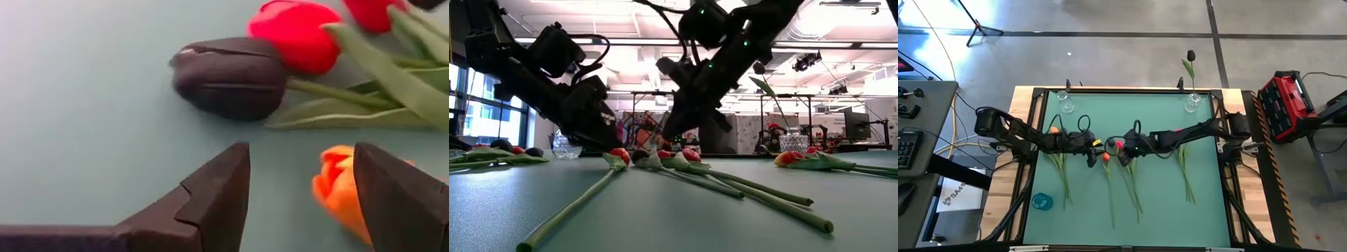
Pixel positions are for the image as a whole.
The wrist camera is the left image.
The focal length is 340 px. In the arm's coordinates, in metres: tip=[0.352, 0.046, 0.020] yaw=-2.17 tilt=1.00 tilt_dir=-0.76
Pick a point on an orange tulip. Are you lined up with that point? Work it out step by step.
Orange tulip: pixel (341, 191)
Where the gripper would land, going straight down: (282, 194)
Offset right in the image ≈ 0.014 m
Offset up in the image ≈ -0.008 m
Image right, in the arm's axes = (cos(yaw), sin(yaw)) = (cos(-2.17), sin(-2.17)) = (-0.564, -0.826)
Image up, in the arm's axes = (-sin(yaw), cos(yaw)) = (0.826, -0.564)
Move = offset right * image right + offset up * image up = 0.014 * (-0.564, -0.826) + (-0.008) * (0.826, -0.564) = (-0.015, -0.007) m
New position = tip + move = (0.352, 0.046) + (-0.015, -0.007) = (0.337, 0.039) m
Distance to move = sqrt((-0.015)^2 + (-0.007)^2) = 0.017 m
Lined up (within 0.02 m)? 0.017 < 0.02, so yes
